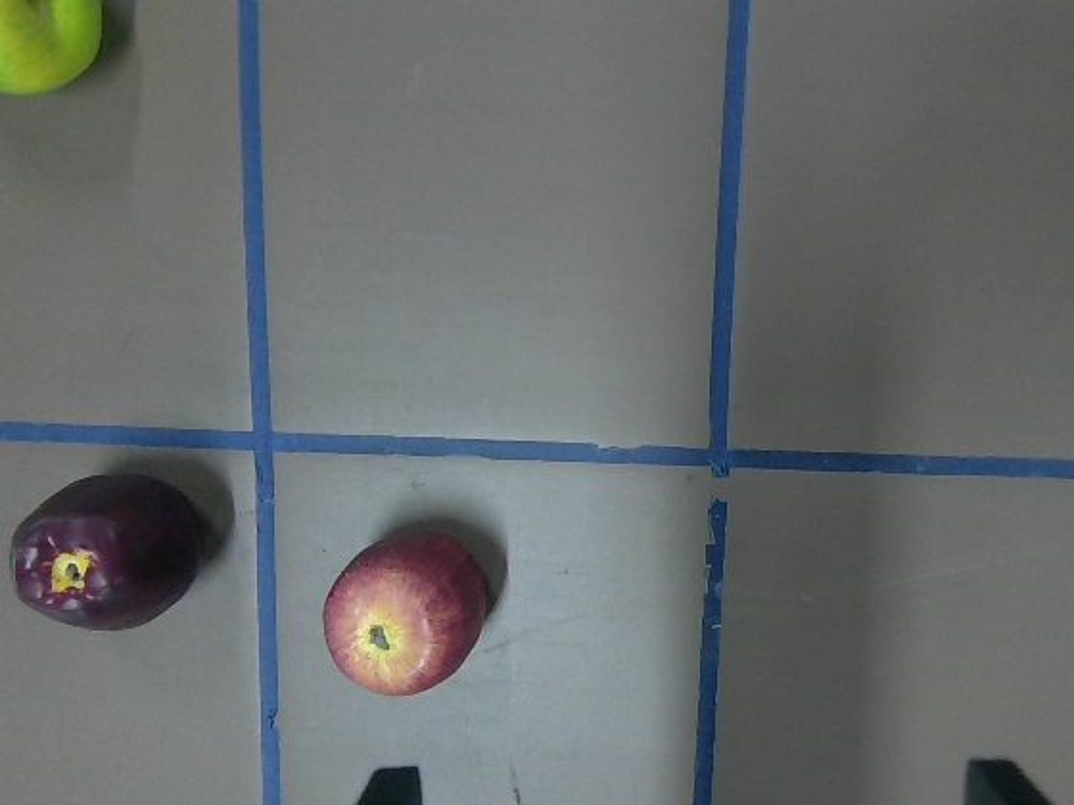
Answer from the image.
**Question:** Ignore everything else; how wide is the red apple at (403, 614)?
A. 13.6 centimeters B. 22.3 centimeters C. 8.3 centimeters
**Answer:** C

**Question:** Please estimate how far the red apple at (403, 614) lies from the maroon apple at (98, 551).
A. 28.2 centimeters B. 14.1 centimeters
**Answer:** B

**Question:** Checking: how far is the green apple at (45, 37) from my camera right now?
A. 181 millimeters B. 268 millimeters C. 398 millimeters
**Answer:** C

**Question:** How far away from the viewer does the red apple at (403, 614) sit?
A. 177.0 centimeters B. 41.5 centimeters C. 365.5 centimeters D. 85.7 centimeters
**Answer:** B

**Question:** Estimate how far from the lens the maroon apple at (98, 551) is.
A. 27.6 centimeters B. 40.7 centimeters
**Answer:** B

